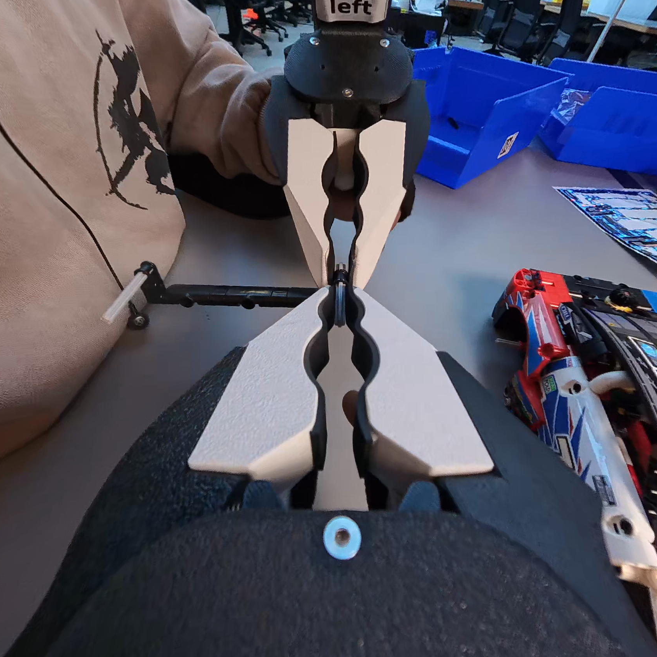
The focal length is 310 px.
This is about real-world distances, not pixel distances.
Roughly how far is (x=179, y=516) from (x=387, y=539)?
0.04 metres

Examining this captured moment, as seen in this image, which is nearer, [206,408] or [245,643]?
[245,643]

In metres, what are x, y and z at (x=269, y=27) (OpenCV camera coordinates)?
(-0.775, -4.095, 4.150)

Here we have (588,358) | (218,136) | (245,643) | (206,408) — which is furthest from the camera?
(218,136)

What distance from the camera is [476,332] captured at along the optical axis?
24.4 centimetres

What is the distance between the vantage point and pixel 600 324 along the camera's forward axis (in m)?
0.17

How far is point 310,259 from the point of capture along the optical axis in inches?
6.27

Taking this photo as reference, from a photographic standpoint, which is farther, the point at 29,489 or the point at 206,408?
the point at 29,489

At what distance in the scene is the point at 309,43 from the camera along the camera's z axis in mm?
175

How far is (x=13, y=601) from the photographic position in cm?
14.0

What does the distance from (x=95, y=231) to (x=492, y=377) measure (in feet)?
0.94

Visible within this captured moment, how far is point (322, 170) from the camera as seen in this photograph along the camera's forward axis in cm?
16.1

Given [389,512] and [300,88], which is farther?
[300,88]

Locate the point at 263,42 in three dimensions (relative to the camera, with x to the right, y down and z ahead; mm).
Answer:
(-784, -3539, 3777)

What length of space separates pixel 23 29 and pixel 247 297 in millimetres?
174

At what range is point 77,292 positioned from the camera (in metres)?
0.20

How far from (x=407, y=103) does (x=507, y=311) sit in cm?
15.9

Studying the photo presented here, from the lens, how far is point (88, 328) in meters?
0.20

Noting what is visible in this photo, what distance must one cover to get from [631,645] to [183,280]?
0.942 feet

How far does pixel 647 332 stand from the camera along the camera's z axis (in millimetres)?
163

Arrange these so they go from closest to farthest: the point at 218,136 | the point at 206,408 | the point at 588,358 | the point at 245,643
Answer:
the point at 245,643 < the point at 206,408 < the point at 588,358 < the point at 218,136

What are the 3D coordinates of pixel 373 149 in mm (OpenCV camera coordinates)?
(25, -96, 163)

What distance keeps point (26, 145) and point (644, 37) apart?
391.3cm
